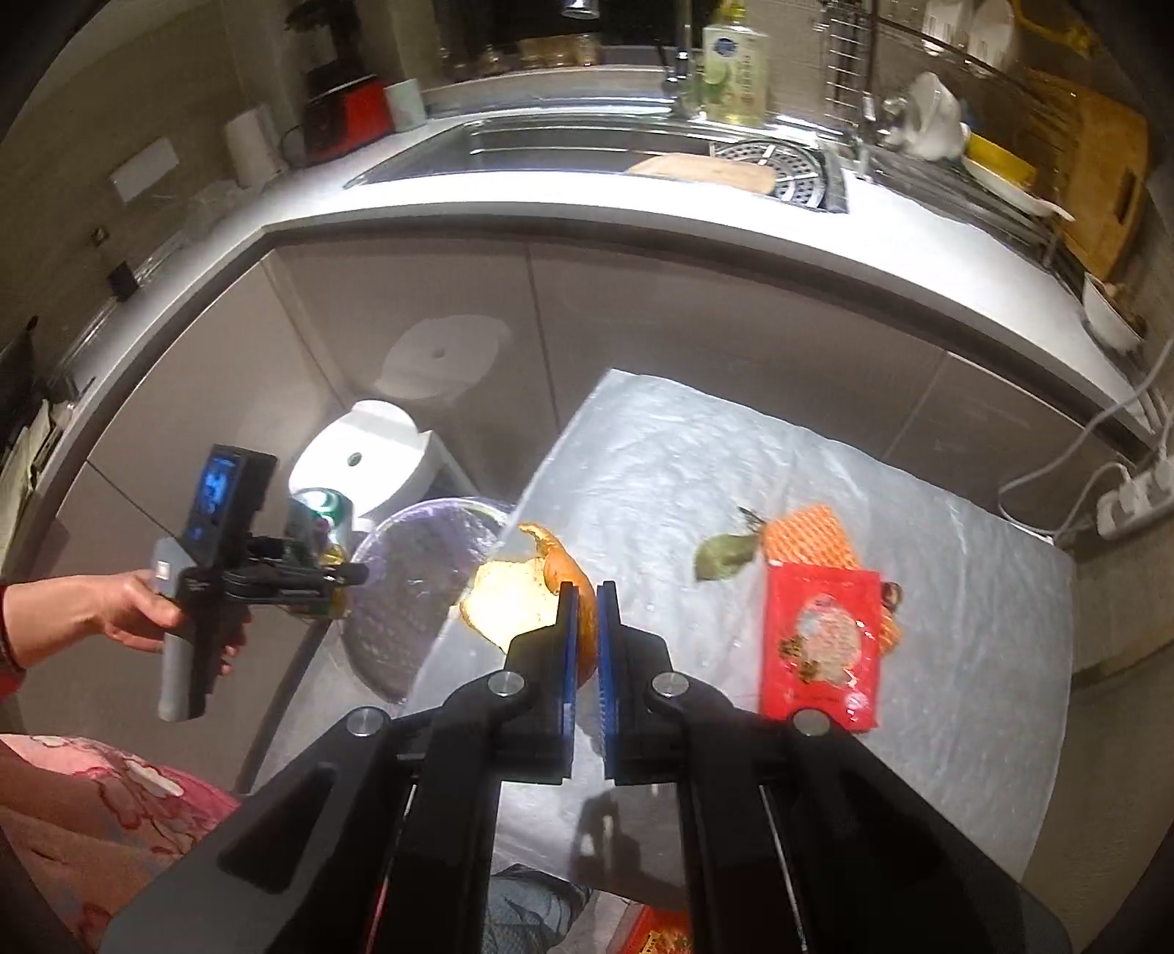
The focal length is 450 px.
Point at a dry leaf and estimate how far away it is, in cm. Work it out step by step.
Location: (723, 558)
Edges: (725, 533), (728, 579)
Span in pixels = sqrt((728 - 725)^2 + (579 - 533)^2) = 46 px
True span: about 3.5 cm
Distance = focal length * true span / span in pixels = 450 * 3.5 / 46 = 34.2 cm
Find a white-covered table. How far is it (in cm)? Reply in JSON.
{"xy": [954, 660], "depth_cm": 25.7}
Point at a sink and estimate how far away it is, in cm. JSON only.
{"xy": [587, 154], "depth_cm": 72.0}
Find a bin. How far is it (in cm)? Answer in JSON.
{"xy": [418, 587], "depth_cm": 62.3}
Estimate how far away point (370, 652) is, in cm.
48.3
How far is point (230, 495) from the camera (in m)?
0.231
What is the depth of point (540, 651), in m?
0.091
